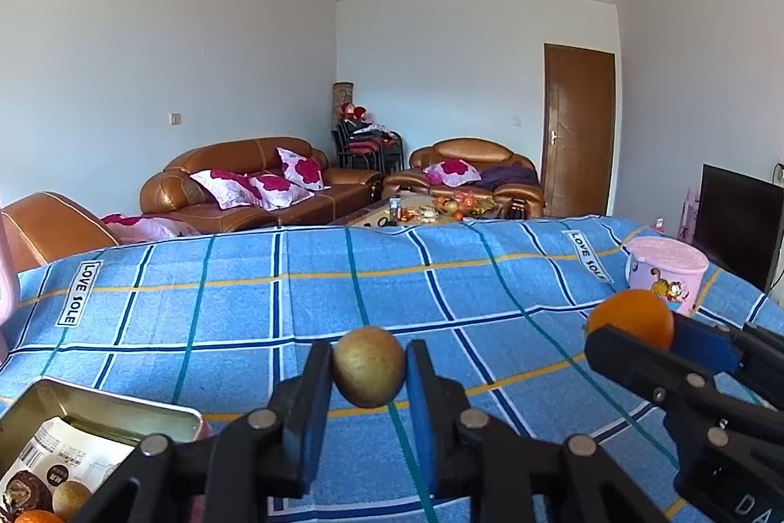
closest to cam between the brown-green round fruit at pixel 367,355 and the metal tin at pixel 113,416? the brown-green round fruit
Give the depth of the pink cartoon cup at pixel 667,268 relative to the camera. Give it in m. 0.261 m
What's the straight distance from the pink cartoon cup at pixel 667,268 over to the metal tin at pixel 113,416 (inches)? 18.6 in
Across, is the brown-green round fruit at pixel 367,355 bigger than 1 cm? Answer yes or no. yes
